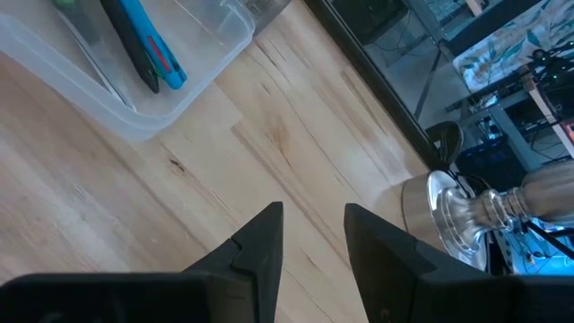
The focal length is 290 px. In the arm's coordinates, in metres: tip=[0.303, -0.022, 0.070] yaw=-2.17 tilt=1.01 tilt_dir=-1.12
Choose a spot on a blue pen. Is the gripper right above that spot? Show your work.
Blue pen: pixel (170, 71)
Where the gripper would land: (209, 249)
Error right in the picture ≈ -0.047 m
Error up in the picture ≈ 0.103 m
Picture right, in the arm's axes = (cos(yaw), sin(yaw)) = (cos(-2.17), sin(-2.17)) = (-0.564, -0.826)
Picture up, in the arm's axes = (-sin(yaw), cos(yaw)) = (0.826, -0.564)
Move = error right · picture right + error up · picture up = -0.047 · (-0.564, -0.826) + 0.103 · (0.826, -0.564) = (0.112, -0.019) m
Goal = tip + move = (0.303, -0.022) + (0.112, -0.019) = (0.415, -0.041) m
Distance to move = √(0.112² + (-0.019)²) = 0.114 m
Lined up (within 0.02 m)? 0.114 ≥ 0.02, so no
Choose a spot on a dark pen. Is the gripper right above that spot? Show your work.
Dark pen: pixel (142, 64)
Where the gripper would land: (209, 249)
Error right in the picture ≈ -0.063 m
Error up in the picture ≈ 0.105 m
Picture right, in the arm's axes = (cos(yaw), sin(yaw)) = (cos(-2.17), sin(-2.17)) = (-0.564, -0.826)
Picture up, in the arm's axes = (-sin(yaw), cos(yaw)) = (0.826, -0.564)
Move = error right · picture right + error up · picture up = -0.063 · (-0.564, -0.826) + 0.105 · (0.826, -0.564) = (0.122, -0.007) m
Goal = tip + move = (0.303, -0.022) + (0.122, -0.007) = (0.425, -0.029) m
Distance to move = √(0.122² + (-0.007)²) = 0.122 m
Lined up (within 0.02 m)? 0.122 ≥ 0.02, so no
